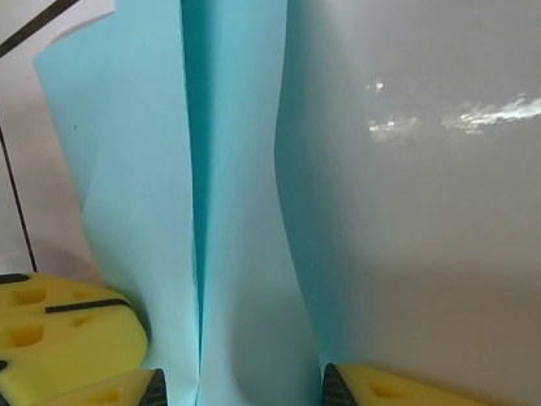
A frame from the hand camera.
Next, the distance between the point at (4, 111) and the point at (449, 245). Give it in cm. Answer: The straight-line distance between the point at (4, 111) and the point at (449, 245) is 16.5 cm.
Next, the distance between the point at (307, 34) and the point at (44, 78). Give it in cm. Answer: The straight-line distance between the point at (307, 34) and the point at (44, 78) is 10.0 cm.
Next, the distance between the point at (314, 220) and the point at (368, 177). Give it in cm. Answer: The straight-line distance between the point at (314, 220) and the point at (368, 177) is 1.5 cm.
